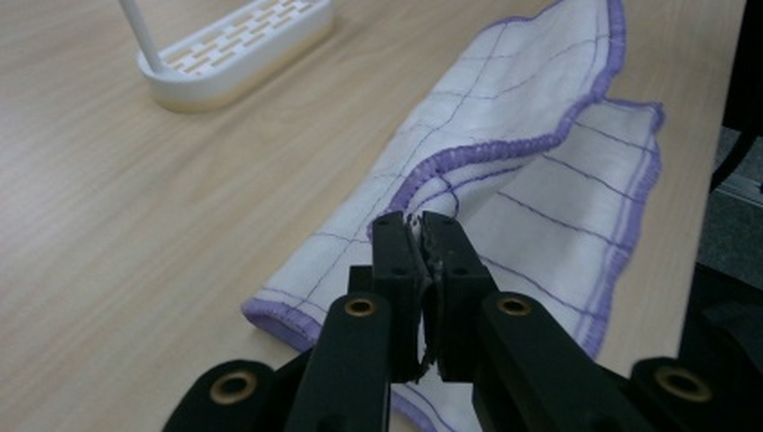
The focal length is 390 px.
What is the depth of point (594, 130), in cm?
25.8
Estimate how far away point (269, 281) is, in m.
0.187
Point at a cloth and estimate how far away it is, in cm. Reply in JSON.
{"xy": [486, 152], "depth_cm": 15.5}
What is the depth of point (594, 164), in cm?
23.7
